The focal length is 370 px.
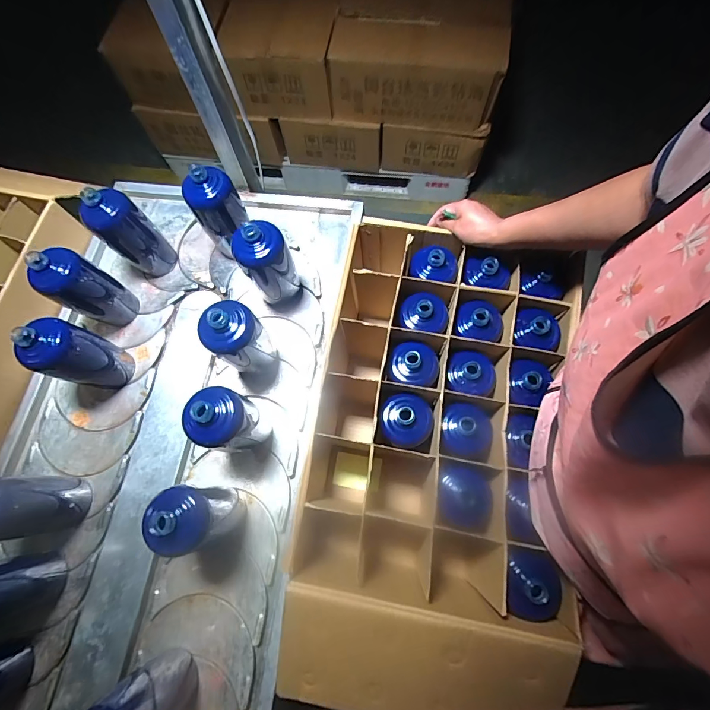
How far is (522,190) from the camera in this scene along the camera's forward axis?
1.749 meters

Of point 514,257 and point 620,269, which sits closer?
point 620,269

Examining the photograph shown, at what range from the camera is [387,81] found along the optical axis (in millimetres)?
1149

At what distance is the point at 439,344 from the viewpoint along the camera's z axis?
59.2cm

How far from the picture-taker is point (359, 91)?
1164 millimetres

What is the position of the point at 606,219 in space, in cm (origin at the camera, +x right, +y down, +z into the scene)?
(28.8, -15.5, 42.8)

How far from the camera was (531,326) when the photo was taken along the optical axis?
584mm

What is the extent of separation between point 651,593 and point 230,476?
21.81 inches

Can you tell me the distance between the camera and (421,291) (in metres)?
0.613

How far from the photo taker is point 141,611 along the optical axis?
56.2cm

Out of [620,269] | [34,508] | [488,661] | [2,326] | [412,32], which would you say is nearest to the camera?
[620,269]

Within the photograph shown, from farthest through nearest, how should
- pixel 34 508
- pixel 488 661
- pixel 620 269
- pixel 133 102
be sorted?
pixel 133 102 > pixel 34 508 > pixel 488 661 > pixel 620 269

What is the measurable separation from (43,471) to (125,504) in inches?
6.46

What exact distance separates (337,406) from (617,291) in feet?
1.712

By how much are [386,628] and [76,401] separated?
62.5 cm

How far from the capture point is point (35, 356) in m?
0.533

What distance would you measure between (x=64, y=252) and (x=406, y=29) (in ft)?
3.689

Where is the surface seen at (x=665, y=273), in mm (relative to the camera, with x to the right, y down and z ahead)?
(188, -49, 226)

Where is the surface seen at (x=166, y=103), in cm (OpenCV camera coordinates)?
(-66.7, -89.0, 132.4)

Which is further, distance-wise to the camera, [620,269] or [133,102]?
[133,102]

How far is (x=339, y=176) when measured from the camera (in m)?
1.554

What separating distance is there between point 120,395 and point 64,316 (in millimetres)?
181

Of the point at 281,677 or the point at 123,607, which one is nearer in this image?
the point at 281,677
